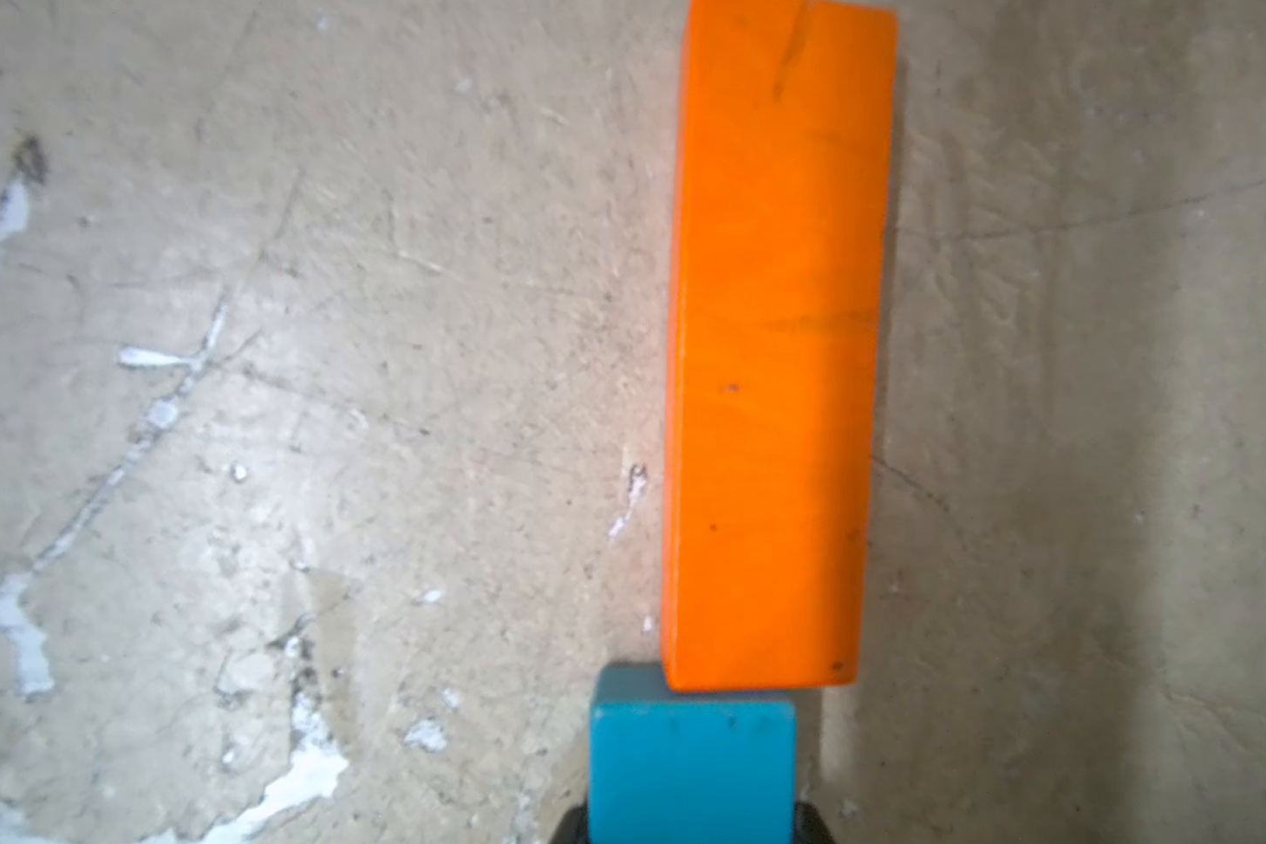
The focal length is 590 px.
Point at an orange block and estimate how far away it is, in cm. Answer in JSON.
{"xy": [789, 61], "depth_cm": 7.8}
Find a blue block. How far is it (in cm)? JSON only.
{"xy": [691, 758], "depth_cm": 8.3}
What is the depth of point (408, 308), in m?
0.086
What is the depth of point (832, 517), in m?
0.084
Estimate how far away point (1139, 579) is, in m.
0.112
